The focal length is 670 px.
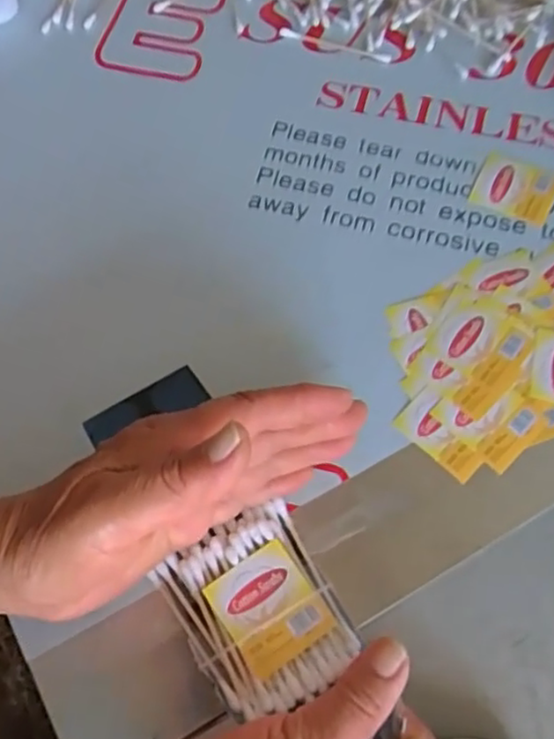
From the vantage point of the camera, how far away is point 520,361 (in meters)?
0.342

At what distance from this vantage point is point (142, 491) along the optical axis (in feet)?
0.723

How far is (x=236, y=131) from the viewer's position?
415 mm

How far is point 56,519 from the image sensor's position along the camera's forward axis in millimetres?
220

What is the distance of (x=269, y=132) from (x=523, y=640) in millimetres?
594

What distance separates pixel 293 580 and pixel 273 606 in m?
0.014

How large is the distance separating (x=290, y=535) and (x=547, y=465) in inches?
4.94

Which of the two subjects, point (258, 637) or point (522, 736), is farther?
point (522, 736)

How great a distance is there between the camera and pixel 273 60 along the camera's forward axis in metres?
0.435

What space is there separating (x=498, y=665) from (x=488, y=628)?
0.120 feet

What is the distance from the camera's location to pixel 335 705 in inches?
9.82

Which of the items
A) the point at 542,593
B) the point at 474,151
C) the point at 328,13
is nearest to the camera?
the point at 474,151

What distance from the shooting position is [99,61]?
43.7cm

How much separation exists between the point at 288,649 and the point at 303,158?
0.270m

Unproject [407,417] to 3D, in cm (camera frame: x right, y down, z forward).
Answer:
(6.3, 2.4, 32.9)

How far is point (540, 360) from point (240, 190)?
7.47 inches

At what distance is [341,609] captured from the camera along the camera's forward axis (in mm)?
284

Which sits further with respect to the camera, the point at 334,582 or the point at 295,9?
the point at 295,9

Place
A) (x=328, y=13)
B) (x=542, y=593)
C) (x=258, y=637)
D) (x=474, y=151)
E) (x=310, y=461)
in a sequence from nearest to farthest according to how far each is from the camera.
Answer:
(x=258, y=637), (x=310, y=461), (x=474, y=151), (x=328, y=13), (x=542, y=593)

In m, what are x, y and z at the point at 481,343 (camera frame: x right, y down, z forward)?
(0.102, -0.013, 0.345)

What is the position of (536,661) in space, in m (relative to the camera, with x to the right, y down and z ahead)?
(0.272, 0.306, 0.712)

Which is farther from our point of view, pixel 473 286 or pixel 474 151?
pixel 474 151

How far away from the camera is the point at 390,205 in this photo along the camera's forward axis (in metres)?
0.386
